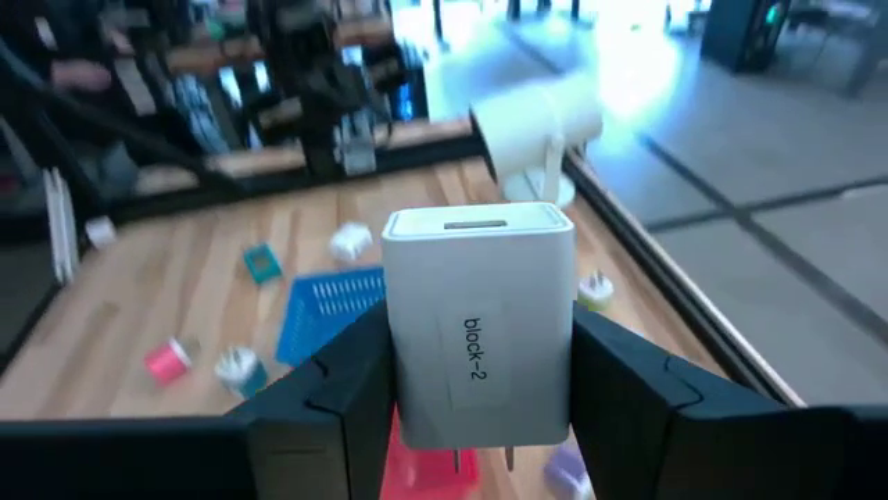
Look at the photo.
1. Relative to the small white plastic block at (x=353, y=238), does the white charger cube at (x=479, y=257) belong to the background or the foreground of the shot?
the foreground
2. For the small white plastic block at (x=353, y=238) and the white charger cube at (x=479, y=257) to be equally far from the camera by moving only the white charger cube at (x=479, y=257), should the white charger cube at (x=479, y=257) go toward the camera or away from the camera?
away from the camera
